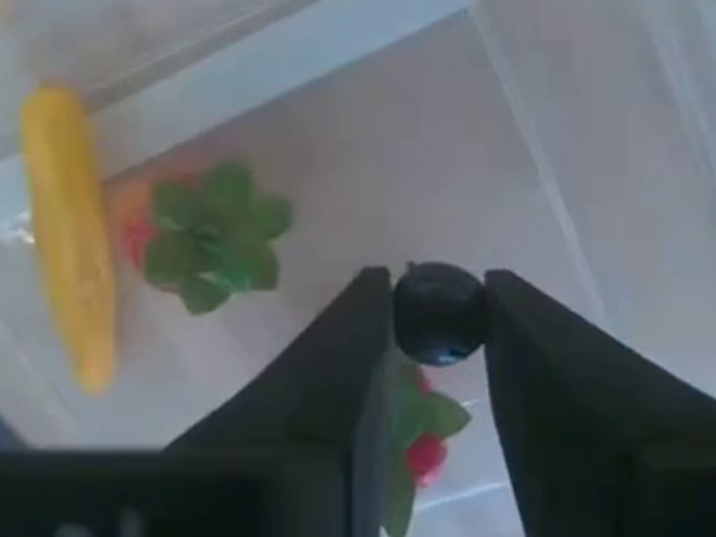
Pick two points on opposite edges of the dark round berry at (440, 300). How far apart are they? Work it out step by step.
True size ≈ 1.5 cm
Edges: (440, 263), (440, 366)
Size in the image = 366 - 263 = 103 px
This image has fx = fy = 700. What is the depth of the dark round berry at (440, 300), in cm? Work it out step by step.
Distance from the camera = focal length * true size / size in the image = 700 * 1.5 / 103 = 10.2 cm
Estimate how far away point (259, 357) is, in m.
0.162
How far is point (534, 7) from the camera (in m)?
0.126
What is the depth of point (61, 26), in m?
0.136
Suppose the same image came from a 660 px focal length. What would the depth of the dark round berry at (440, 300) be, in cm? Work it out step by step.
Distance from the camera = focal length * true size / size in the image = 660 * 1.5 / 103 = 9.6 cm
